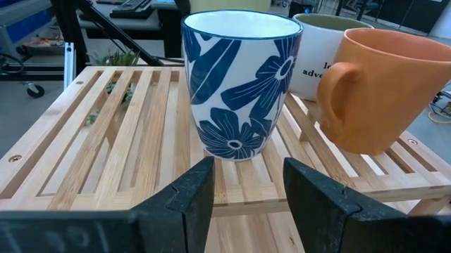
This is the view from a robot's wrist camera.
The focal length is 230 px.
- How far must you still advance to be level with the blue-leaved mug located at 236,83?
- ~48 millimeters.
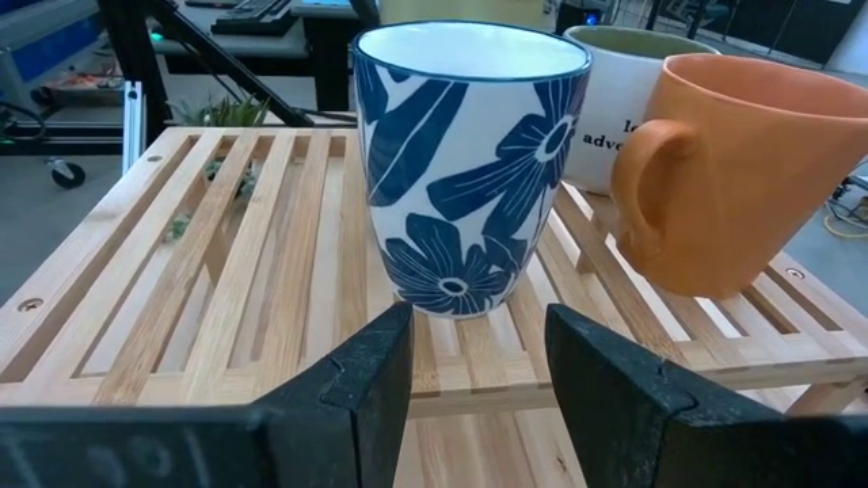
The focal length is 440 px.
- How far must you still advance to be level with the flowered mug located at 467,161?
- ~47 millimeters.
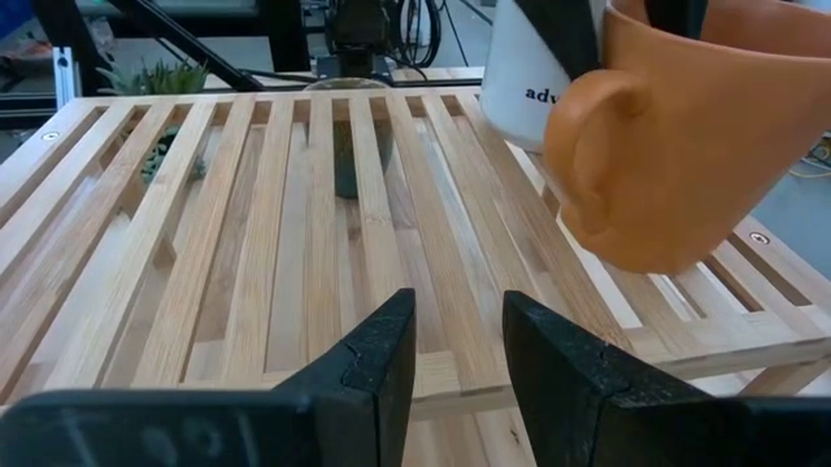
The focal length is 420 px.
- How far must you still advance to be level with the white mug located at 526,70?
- ~153 millimeters.
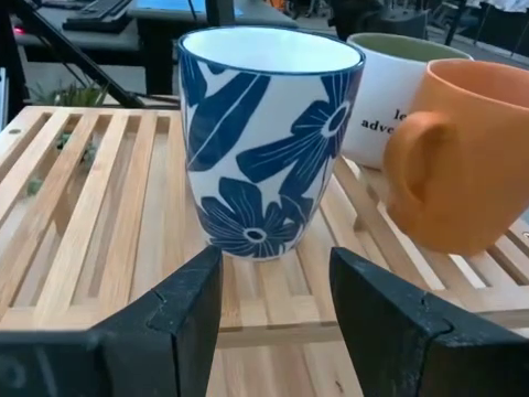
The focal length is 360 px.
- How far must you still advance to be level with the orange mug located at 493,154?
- ~78 millimeters.
